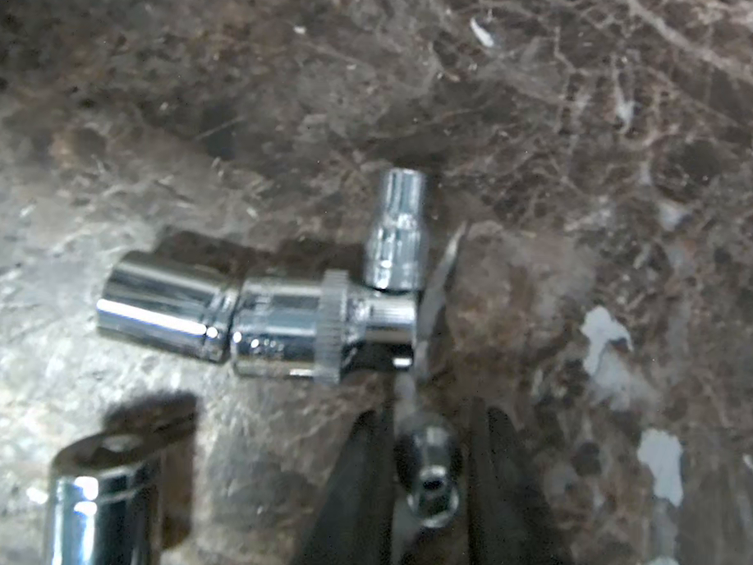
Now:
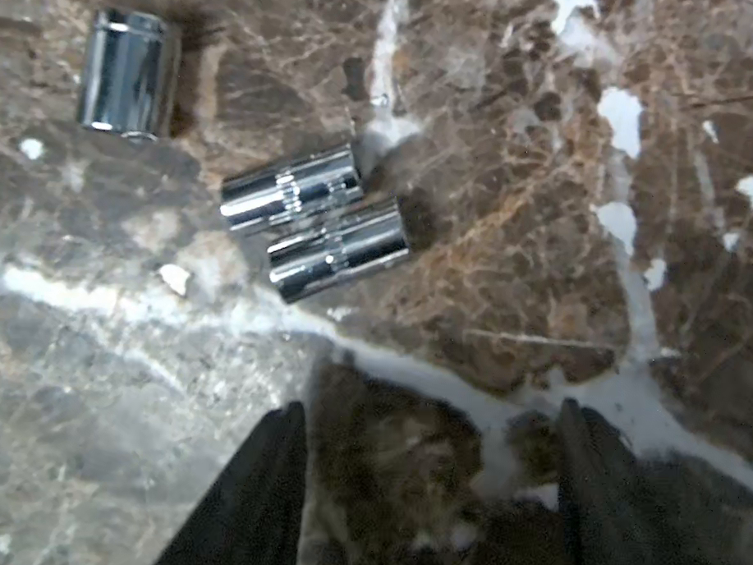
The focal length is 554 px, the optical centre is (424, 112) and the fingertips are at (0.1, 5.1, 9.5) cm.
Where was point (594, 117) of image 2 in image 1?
[635, 465]
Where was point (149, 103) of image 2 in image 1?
out of view
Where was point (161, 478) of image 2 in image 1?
out of view
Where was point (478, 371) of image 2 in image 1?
out of view
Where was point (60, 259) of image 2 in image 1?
out of view
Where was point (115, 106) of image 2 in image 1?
out of view
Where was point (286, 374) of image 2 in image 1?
out of view
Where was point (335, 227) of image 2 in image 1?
out of view
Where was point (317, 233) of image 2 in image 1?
out of view
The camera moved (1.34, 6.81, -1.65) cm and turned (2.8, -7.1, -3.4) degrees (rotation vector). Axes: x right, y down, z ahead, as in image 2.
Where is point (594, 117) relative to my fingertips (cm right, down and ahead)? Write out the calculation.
In image 1: (635, 465)
Lens distortion: small
Without the rotation = (635, 465) rotated by (-2.8, 7.1, 3.4) degrees = (702, 541)
Disparity in y = 541 - 117 = 424 px
Pixels from centre = 541 - 112 = 429 px
Depth = (focal length * move down - pixels from centre * move ahead) / disparity = (554 * 6.81 - 429 * (-1.65)) / 424 = (3772.74 - (-707.85)) / 424 = 4480.59 / 424 = 10.6 cm
Right of the camera = (x - centre x) * depth / focal length = (594 - 424) * 10.6 / 554 = 3.3 cm
Down from the camera = (y - centre y) * depth / focal length = (117 - 112) * 10.6 / 554 = 0.1 cm
Offset = (right, down, depth) - fingertips = (3.3, 0.1, 10.6) - (0.1, 5.1, 9.5) = (3.2, -5.0, 1.1) cm
Would the fingertips close on that exact spot? no
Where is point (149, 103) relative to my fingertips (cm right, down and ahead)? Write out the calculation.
In image 1: out of view, so can't triangulate
Depth by eye ~ 10.3 cm
Right of the camera = (x - centre x) * depth / focal length = (149 - 424) * 10.3 / 554 = -5.1 cm
Down from the camera = (y - centre y) * depth / focal length = (103 - 112) * 10.3 / 554 = -0.2 cm
Offset = (right, down, depth) - fingertips = (-5.1, -0.2, 10.3) - (0.1, 5.1, 9.5) = (-5.2, -5.3, 0.8) cm
Would the fingertips close on that exact spot? no
